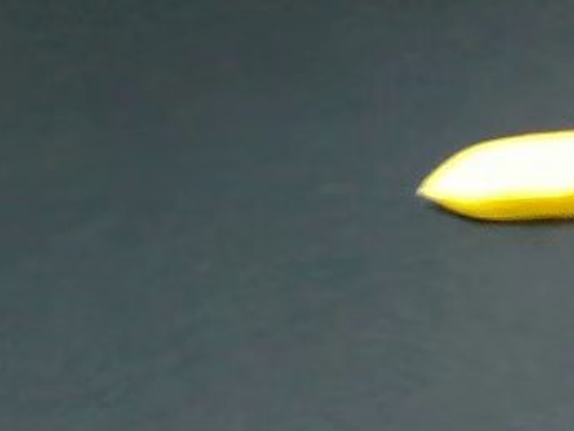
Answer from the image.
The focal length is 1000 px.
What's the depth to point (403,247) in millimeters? 449 millimetres
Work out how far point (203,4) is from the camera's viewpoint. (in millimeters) 514 millimetres
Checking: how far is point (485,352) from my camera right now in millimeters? 426 millimetres
